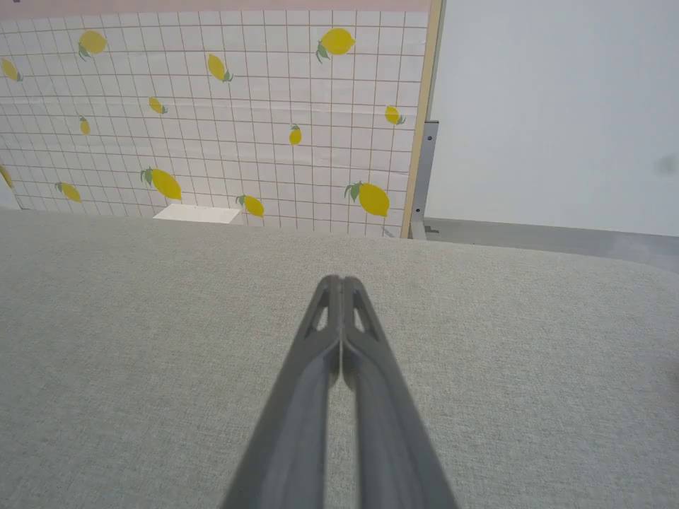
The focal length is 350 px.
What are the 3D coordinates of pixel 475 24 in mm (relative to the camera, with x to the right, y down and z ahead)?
(327, -553, 828)

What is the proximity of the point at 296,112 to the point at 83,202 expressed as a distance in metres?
0.75

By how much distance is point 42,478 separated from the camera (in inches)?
6.87

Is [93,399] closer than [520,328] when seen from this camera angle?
Yes

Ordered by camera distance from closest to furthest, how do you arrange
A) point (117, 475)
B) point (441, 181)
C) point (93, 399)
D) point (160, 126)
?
1. point (117, 475)
2. point (93, 399)
3. point (160, 126)
4. point (441, 181)

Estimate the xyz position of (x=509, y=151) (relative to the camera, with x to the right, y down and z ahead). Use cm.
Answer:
(47.3, -28.6, 97.5)

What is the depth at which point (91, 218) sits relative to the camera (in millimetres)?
450

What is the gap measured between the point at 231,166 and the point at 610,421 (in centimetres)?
89.3

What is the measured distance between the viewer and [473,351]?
10.37 inches

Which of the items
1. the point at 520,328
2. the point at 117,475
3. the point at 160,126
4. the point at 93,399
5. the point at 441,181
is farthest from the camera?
the point at 441,181

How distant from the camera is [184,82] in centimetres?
80.9

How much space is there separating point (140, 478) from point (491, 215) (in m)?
1.09

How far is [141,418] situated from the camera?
20.5 cm

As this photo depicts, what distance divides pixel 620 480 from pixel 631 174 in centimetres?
106.7

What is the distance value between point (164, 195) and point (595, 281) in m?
1.01

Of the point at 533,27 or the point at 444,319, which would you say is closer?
the point at 444,319

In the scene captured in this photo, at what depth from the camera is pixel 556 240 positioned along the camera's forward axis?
109.7 centimetres

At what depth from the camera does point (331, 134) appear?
0.83 metres

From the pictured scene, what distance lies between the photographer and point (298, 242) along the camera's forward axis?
401mm

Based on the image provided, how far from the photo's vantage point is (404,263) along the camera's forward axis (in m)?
0.37

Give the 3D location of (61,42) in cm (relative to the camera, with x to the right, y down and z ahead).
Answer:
(-67.6, -51.9, 79.1)

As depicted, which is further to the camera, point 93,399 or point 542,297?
point 542,297

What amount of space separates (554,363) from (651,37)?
98.2cm
